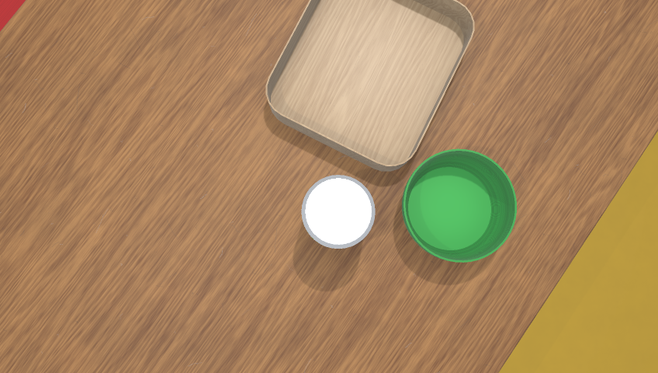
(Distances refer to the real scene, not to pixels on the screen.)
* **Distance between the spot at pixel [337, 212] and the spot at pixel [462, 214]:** 181 mm
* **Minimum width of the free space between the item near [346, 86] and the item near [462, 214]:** 12 mm
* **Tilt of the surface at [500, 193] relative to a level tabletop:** 76 deg
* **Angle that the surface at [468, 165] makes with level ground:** 70 deg
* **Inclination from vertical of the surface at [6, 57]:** 90 deg
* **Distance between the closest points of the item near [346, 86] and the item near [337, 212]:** 35 mm
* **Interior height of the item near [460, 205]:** 51 mm
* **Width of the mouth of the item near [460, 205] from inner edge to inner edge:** 120 mm
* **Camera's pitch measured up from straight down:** 6 deg
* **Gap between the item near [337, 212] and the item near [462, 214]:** 36 mm
